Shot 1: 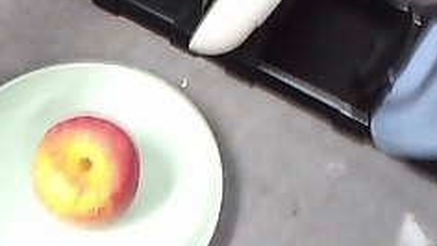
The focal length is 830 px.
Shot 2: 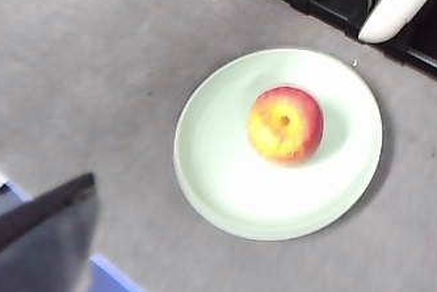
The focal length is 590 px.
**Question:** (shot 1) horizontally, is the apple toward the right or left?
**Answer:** left

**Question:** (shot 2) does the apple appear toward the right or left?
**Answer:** right

